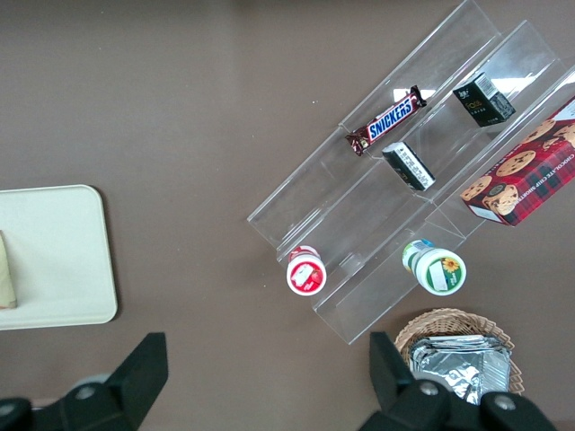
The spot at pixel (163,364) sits 0.14 m from the camera.
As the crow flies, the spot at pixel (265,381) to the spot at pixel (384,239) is 0.35 m.
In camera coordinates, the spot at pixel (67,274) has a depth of 0.65 m.
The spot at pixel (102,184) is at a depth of 0.63 m.
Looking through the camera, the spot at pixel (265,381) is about 0.67 m away.
